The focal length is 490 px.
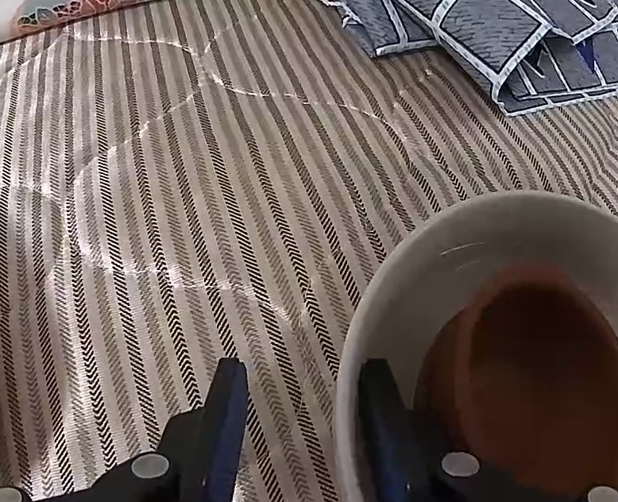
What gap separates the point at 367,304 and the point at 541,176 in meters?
0.156

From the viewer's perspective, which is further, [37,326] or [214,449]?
[37,326]

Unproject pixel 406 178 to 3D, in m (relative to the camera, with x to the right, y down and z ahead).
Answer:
(0.042, -0.031, 0.207)

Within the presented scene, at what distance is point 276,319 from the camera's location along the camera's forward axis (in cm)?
16.8

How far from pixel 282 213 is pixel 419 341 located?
0.274 feet

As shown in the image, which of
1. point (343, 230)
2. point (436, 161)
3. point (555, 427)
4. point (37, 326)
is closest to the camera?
point (555, 427)

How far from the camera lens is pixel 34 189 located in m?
0.188

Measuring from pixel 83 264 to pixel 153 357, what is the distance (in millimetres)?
47

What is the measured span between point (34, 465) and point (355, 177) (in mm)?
166

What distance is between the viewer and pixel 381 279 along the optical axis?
110 millimetres

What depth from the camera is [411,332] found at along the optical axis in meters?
0.127

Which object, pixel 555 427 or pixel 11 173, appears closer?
pixel 555 427

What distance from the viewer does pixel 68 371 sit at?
0.150m

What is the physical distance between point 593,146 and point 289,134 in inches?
6.64

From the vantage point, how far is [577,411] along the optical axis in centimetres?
11.8

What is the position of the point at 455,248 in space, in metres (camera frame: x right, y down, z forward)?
(0.040, -0.001, 0.129)

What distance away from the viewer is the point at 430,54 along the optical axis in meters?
0.258

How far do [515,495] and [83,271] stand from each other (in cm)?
15.9

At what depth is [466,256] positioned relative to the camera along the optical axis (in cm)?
13.3

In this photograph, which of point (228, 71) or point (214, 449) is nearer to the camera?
point (214, 449)

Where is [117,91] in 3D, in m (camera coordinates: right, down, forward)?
(-0.095, -0.079, 0.220)

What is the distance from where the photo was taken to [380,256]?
185 millimetres

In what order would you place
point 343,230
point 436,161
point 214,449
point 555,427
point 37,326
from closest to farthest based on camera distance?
point 214,449
point 555,427
point 37,326
point 343,230
point 436,161
